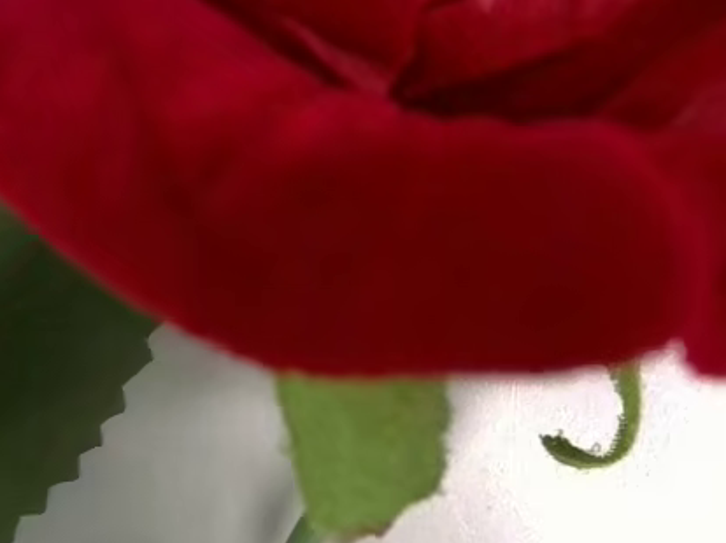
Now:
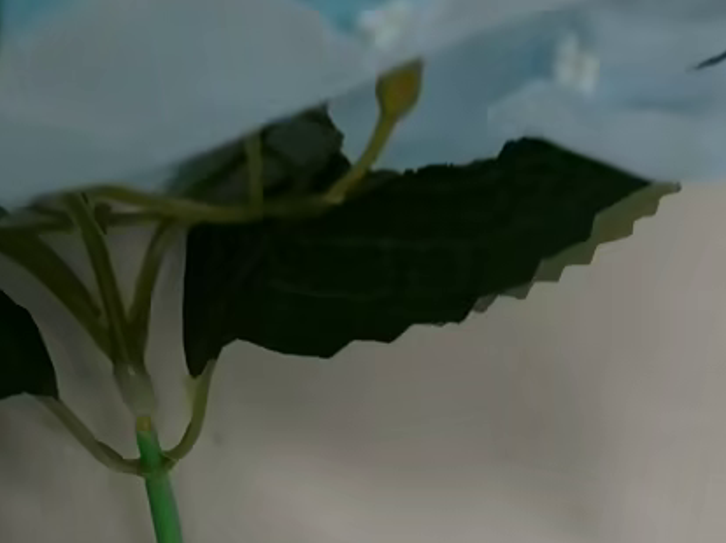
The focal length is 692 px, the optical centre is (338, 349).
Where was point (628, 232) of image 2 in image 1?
[151, 359]
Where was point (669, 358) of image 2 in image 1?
[278, 481]
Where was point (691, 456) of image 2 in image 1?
out of view
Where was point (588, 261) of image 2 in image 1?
[125, 411]
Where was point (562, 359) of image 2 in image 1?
[159, 531]
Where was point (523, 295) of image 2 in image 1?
[76, 478]
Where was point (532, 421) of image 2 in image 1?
out of view
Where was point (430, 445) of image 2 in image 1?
out of view
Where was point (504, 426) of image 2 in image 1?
out of view
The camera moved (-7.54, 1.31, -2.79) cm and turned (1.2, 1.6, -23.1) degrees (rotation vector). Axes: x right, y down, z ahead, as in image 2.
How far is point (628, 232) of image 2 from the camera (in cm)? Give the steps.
Same point in image 1: (151, 359)
Lens distortion: small
Without the rotation = (151, 359) rotated by (-1.2, -1.6, 23.1) degrees = (139, 295)
Disparity in x = 139 - 628 = -489 px
Pixels from centre = 139 - 338 = -199 px
Depth = (focal length * move right - pixels from centre * move ahead) / disparity = (692 * (-7.54) - (-199) * (-2.79)) / (-489) = (-5217.68 - 555.21) / (-489) = -5772.89 / (-489) = 11.8 cm
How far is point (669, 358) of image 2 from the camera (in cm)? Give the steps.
Same point in image 1: (278, 481)
Lens distortion: small
Without the rotation = (278, 481) rotated by (-1.2, -1.6, 23.1) degrees = (208, 458)
Disparity in x = 208 - 669 = -461 px
Pixels from centre = 208 - 338 = -130 px
Depth = (focal length * move right - pixels from centre * move ahead) / disparity = (692 * (-7.54) - (-130) * (-2.79)) / (-461) = (-5217.68 - 362.7) / (-461) = -5580.38 / (-461) = 12.1 cm
